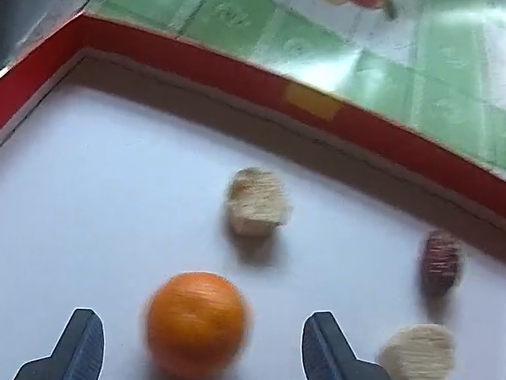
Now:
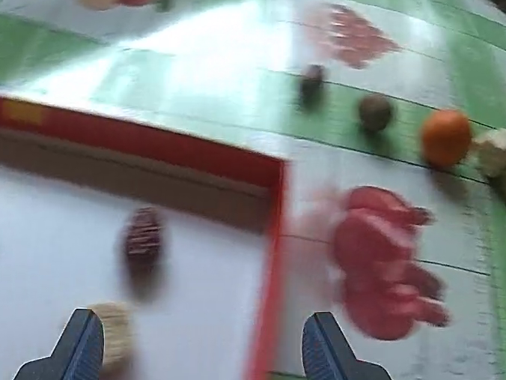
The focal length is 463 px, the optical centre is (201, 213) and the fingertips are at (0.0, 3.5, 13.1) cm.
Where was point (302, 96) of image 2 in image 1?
out of view
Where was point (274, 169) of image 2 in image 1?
out of view
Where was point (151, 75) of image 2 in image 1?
[395, 85]
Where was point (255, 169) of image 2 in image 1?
out of view
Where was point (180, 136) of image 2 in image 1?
[468, 164]
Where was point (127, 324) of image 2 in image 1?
[450, 348]
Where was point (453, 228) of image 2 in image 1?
out of view
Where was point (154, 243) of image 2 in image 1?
[456, 269]
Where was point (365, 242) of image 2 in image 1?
out of view
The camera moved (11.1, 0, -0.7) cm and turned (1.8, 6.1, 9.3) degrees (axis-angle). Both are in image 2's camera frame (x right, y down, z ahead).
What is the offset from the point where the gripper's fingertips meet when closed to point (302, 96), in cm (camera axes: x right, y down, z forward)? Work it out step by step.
Match in image 1: out of view, so can't triangulate
Depth by eye ~ 28.2 cm
Right of the camera ~ 6.4 cm
Down from the camera ~ -7.4 cm
Offset = (right, down, depth) - fingertips = (6.4, -7.4, 28.2) - (0.0, 3.5, 13.1) = (6.4, -10.9, 15.1) cm
Between the fingers? no
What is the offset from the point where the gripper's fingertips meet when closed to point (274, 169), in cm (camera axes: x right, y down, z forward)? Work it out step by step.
Match in image 1: out of view, so can't triangulate
Depth by eye ~ 21.5 cm
Right of the camera = (x - centre x) * depth / focal length = (274 - 201) * 21.5 / 463 = 3.4 cm
Down from the camera = (y - centre y) * depth / focal length = (169 - 213) * 21.5 / 463 = -2.0 cm
Offset = (right, down, depth) - fingertips = (3.4, -2.0, 21.5) - (0.0, 3.5, 13.1) = (3.4, -5.5, 8.4) cm
Between the fingers? no
